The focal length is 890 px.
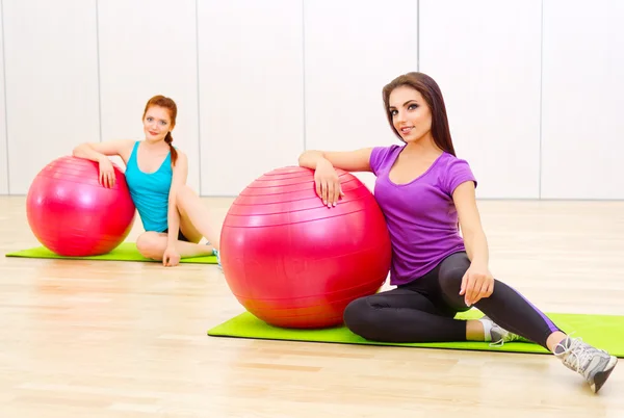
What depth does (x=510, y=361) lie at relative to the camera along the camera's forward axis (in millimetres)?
2494

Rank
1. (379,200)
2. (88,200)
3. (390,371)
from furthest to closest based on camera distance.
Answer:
(88,200)
(379,200)
(390,371)

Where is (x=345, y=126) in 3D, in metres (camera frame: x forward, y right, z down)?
(7.79, 0.30, -0.73)

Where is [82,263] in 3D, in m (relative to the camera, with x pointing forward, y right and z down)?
(4.39, -1.14, 0.27)

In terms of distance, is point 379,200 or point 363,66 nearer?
point 379,200

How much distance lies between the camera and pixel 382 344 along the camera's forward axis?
8.86ft

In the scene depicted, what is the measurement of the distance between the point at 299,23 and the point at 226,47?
2.30 feet

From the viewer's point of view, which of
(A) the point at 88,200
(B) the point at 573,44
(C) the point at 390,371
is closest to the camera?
(C) the point at 390,371

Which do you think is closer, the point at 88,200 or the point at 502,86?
the point at 88,200

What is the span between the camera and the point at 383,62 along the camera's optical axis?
7637 mm

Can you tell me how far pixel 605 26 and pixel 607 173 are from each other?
1.19m

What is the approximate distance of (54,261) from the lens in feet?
14.7

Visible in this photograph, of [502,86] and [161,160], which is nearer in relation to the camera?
[161,160]

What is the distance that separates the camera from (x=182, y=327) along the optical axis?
119 inches

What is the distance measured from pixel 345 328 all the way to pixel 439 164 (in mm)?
618

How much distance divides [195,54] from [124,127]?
3.18ft

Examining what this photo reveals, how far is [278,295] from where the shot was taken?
274cm

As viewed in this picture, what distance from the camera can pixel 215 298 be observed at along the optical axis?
3.50 m

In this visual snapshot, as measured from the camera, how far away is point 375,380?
2320 mm

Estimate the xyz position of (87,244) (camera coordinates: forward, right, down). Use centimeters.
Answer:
(446, -113, 18)

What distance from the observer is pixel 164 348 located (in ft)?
8.91

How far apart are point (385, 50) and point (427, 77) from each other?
4.95 metres

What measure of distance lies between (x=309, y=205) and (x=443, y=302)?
1.69ft
